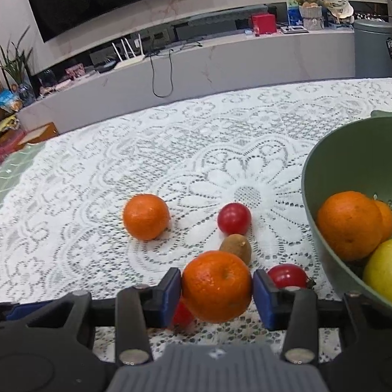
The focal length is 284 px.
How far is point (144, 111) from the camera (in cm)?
55.0
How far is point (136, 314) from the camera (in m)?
0.077
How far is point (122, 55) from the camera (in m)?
1.651
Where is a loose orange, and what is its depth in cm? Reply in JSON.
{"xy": [146, 216], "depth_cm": 25.8}
